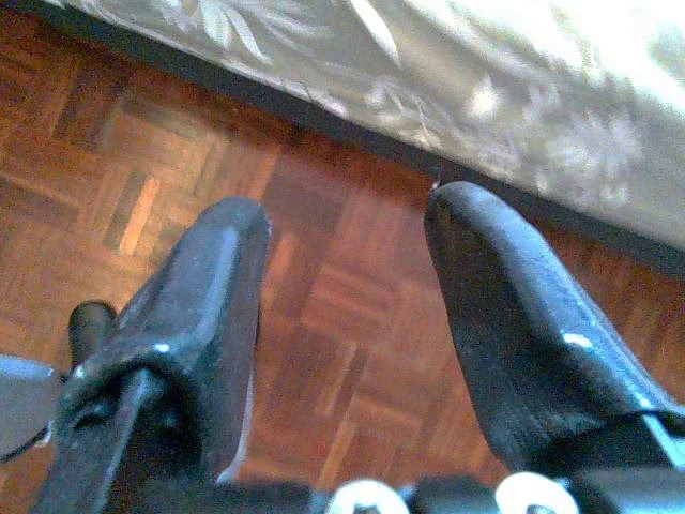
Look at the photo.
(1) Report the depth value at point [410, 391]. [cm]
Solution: Seen from the camera, point [410, 391] lies at a depth of 72.9 centimetres.
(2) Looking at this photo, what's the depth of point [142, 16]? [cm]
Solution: Along the camera's viewing axis, point [142, 16] is 45.6 centimetres out.
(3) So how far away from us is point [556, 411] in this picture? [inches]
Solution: Point [556, 411] has a depth from the camera of 2.4 inches.
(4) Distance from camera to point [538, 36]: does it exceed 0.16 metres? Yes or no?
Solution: yes
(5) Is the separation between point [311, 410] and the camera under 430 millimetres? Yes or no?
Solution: no
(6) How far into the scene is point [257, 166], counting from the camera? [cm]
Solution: The z-distance from the camera to point [257, 166] is 67.2 centimetres.
